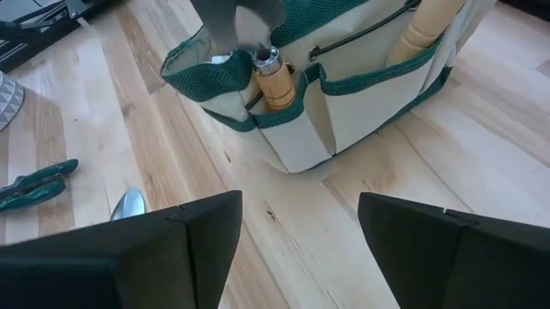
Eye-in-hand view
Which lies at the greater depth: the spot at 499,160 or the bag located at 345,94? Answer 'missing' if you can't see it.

the spot at 499,160

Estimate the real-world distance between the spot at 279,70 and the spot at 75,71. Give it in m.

0.449 metres

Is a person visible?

nope

